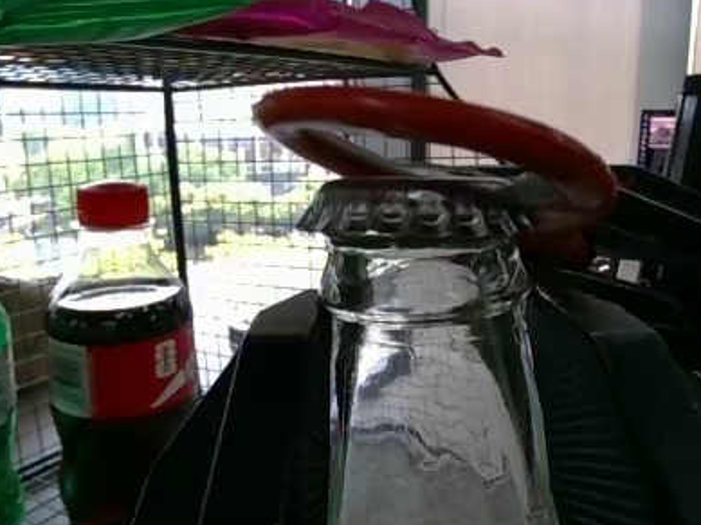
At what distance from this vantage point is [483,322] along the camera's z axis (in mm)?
80

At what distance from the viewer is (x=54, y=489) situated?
371 mm

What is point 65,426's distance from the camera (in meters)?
0.311

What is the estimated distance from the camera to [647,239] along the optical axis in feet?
0.500

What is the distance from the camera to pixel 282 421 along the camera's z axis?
0.068 m

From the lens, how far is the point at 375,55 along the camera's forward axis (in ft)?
0.970

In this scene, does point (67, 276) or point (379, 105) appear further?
point (67, 276)

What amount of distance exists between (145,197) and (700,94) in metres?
0.222

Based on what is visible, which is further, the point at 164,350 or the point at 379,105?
the point at 164,350

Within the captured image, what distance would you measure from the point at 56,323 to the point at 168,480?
25.5 centimetres

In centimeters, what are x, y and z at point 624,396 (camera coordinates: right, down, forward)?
(2.6, 1.2, 6.6)

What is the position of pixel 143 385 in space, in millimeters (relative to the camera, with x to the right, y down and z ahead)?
(-86, 51, 300)

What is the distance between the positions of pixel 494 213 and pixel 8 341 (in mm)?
268

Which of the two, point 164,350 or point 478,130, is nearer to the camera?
point 478,130

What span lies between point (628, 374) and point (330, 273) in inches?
1.38

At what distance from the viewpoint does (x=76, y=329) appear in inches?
11.55

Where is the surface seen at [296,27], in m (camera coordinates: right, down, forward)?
(-0.016, -0.072, 0.217)

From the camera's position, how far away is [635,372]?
68 millimetres

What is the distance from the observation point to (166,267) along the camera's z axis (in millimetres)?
325

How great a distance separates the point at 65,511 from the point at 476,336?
0.334m

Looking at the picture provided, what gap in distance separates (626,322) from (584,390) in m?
0.011
